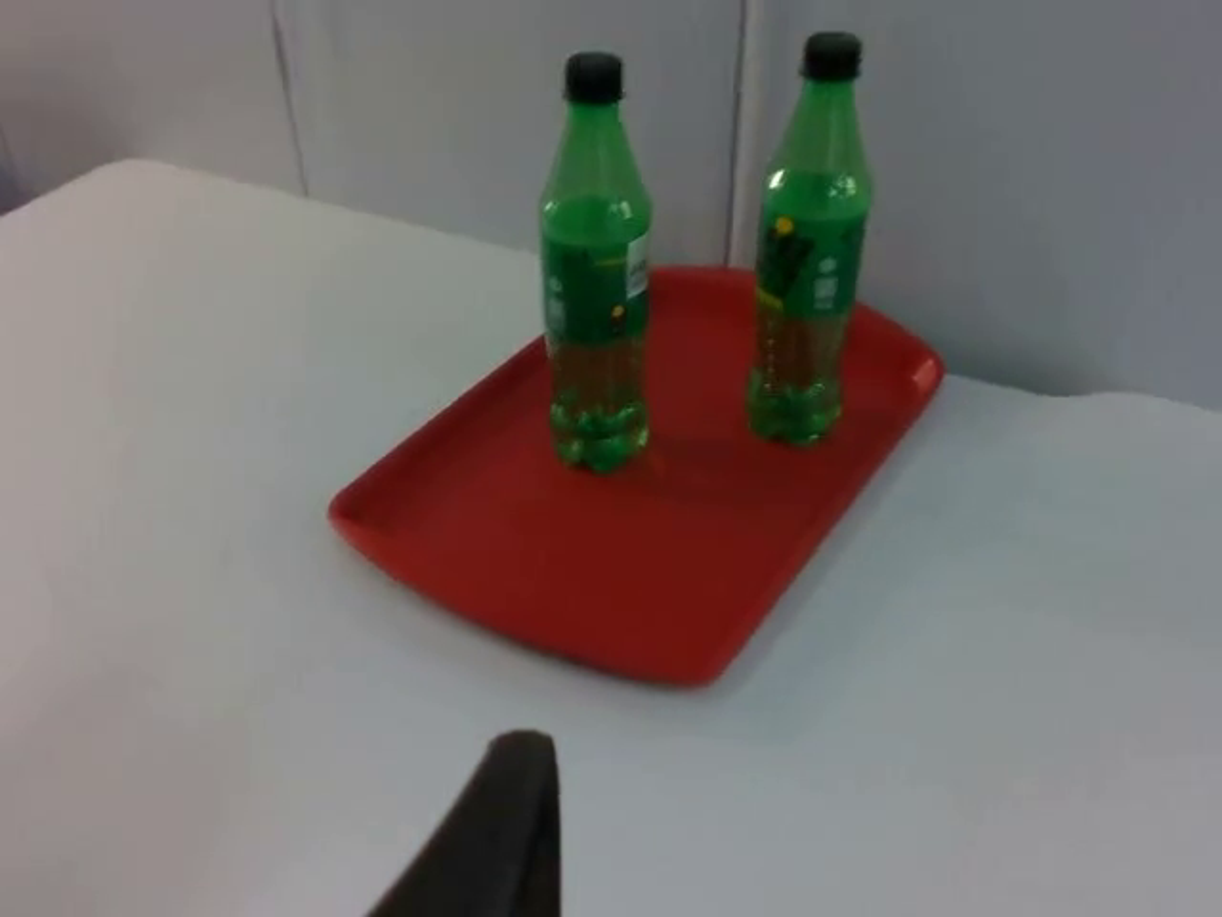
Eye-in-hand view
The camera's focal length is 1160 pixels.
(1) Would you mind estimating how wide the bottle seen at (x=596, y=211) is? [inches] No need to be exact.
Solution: 2 in
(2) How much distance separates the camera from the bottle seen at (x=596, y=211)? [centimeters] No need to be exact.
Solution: 61 cm
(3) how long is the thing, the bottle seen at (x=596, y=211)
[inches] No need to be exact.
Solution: 9 in
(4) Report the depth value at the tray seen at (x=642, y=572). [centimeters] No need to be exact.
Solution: 64 cm
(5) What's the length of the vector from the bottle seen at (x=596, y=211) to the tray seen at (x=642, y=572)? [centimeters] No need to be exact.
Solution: 20 cm
